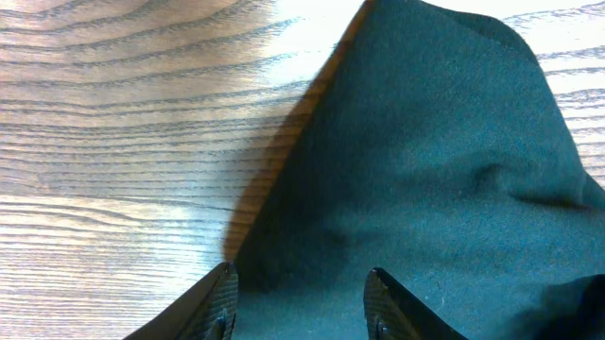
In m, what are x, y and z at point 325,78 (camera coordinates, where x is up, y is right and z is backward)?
(0.042, 0.010, -0.142)

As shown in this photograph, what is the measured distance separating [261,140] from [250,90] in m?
0.03

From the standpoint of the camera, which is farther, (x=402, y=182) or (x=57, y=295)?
(x=57, y=295)

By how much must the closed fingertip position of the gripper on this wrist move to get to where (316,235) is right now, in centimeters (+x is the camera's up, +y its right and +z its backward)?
(-0.2, 0.8, -7.4)

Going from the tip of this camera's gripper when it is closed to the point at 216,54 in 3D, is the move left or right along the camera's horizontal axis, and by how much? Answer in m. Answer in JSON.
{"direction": "left", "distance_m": 0.037}

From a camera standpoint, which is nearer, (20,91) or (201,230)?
(20,91)

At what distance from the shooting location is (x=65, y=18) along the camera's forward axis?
12.3 centimetres

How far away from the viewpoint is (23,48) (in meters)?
0.13

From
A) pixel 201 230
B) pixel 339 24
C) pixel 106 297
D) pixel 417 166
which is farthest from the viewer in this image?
pixel 106 297

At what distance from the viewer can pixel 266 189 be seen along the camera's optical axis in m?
0.17

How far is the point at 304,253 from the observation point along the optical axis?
173mm

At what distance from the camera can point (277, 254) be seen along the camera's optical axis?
0.17 m

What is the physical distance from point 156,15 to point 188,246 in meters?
0.12

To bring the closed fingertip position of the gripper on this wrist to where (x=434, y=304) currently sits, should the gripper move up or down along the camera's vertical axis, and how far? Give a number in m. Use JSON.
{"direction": "down", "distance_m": 0.054}

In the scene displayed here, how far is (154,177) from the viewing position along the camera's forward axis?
0.523 feet

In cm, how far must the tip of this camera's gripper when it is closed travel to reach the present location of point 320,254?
8.0

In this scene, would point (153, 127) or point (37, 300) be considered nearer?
point (153, 127)

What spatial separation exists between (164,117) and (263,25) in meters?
0.06

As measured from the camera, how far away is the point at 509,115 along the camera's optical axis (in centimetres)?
14.7

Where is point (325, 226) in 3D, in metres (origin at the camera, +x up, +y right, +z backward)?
(-0.030, 0.012, -0.167)

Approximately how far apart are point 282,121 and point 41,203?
0.14 m

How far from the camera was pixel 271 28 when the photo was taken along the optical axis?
0.13m

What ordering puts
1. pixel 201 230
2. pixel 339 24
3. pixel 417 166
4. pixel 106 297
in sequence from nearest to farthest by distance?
pixel 339 24, pixel 417 166, pixel 201 230, pixel 106 297

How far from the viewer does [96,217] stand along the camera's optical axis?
0.554 feet

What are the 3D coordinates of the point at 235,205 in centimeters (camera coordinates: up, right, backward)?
(-1.9, -3.8, -17.1)

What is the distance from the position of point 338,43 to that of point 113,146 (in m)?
0.12

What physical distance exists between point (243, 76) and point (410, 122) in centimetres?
8.1
